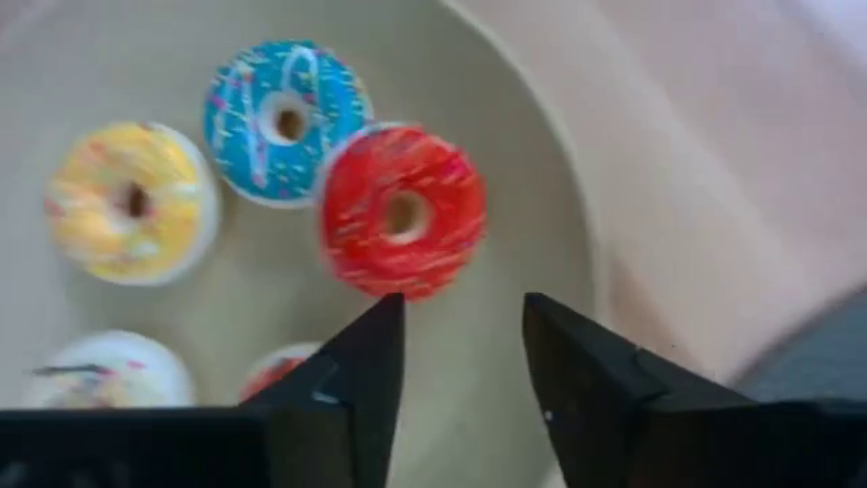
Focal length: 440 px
To crop the small red-topped donut near (x=401, y=187) out of this picture while leaving the yellow donut near (x=130, y=198) in, which edge, right or left, should the crop come from?
right
Which way should the camera turn, left or right, for the yellow donut near (x=130, y=198) to leave the frame before whatever is at the centre of the current view does?
right
Which half of the photo could be discarded by mistake without losing the blue donut near (x=285, y=80), left or right?
right
Suppose a haze effect is added that grows stronger toward the top of the picture; which of the blue donut near (x=285, y=80) or the yellow donut near (x=130, y=198) looks hazier?
the blue donut
